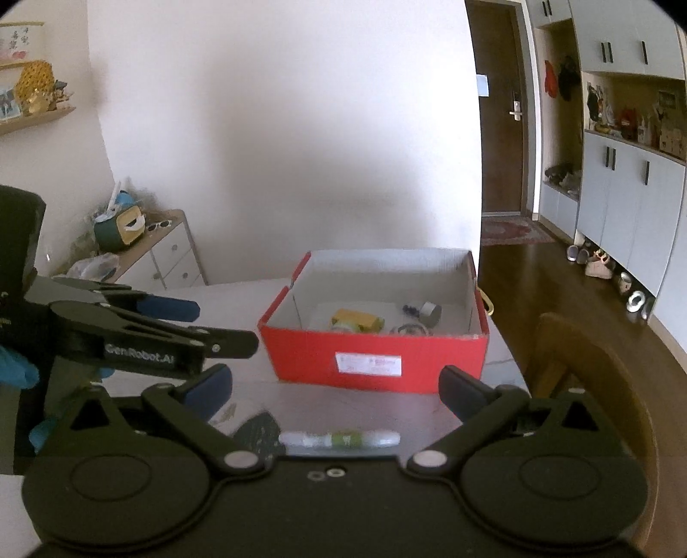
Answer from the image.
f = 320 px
Point (167,256) to point (165,130), how far? (in m) Answer: 0.544
Point (194,65) to point (276,346), how far? (in m) Answer: 1.195
What's the range from the camera to point (167,256)? (in m) Answer: 1.139
Looking at this photo, what's the depth of point (466,220)? (in m) Answer: 1.241
Of point (194,65) and point (276,346), which has the smaller depth? Answer: point (276,346)
Of point (165,130) and point (592,200), which one is farther from the camera? Answer: point (592,200)
How far off is point (205,134) from whoever took this picture? (in m) Answer: 1.093
